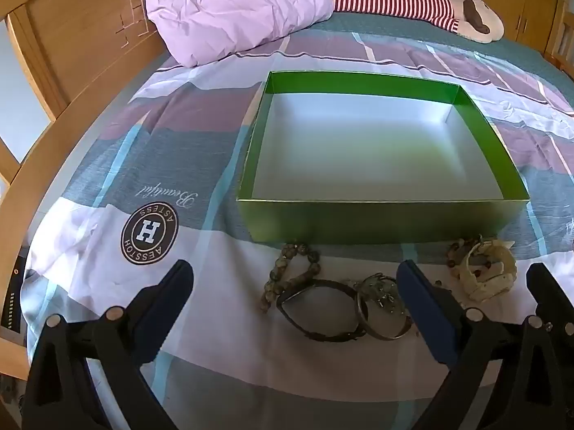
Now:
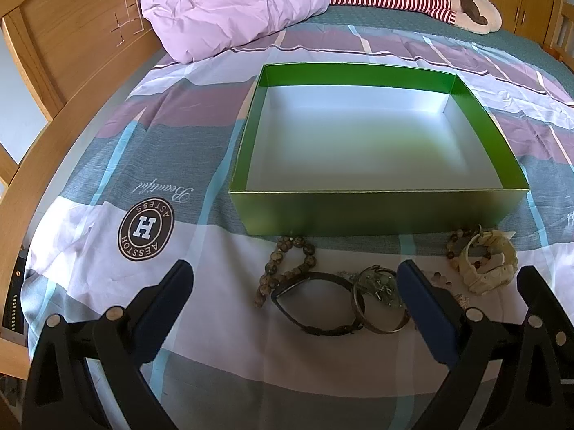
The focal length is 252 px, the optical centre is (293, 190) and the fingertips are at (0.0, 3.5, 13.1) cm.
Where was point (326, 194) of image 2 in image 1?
[332, 205]
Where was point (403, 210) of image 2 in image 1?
[406, 220]
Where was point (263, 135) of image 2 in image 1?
[269, 142]
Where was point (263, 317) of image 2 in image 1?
[267, 323]
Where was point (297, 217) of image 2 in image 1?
[301, 225]
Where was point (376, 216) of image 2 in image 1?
[379, 226]
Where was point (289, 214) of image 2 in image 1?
[293, 222]
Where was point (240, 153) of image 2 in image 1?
[248, 160]
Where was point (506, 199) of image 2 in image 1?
[506, 209]
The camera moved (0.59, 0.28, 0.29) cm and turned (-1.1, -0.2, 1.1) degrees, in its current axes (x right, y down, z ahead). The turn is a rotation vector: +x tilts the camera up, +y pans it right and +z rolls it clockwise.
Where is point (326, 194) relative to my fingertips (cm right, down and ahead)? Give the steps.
In image 1: (332, 205)
Lens distortion: small
With the camera's turn undone = (332, 205) rotated by (1.1, 0.2, -1.1) degrees = (333, 199)
Disparity in x = 333 - 326 = 7 px, too small to triangulate
Estimated depth ≈ 17.6 cm
Right of the camera = (x - centre x) × depth / focal length = (326 - 293) × 17.6 / 252 = 2.3 cm
Down from the camera = (y - centre y) × depth / focal length = (194 - 190) × 17.6 / 252 = 0.3 cm
Offset = (right, down, depth) - fingertips = (2.3, 0.3, 17.6) - (0.0, 3.5, 13.1) = (2.3, -3.2, 4.5) cm
Between the fingers? no
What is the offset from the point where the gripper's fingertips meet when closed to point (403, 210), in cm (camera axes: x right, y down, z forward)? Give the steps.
In image 1: (406, 220)
Lens distortion: small
With the camera's turn undone = (406, 220) rotated by (1.1, 0.2, -1.1) degrees = (407, 213)
Disparity in x = 407 - 403 = 4 px, too small to triangulate
Estimated depth ≈ 19.0 cm
Right of the camera ≈ 9.0 cm
Down from the camera ≈ 1.6 cm
Offset = (right, down, depth) - fingertips = (9.0, 1.6, 19.0) - (0.0, 3.5, 13.1) = (9.0, -1.9, 5.9) cm
Between the fingers? no
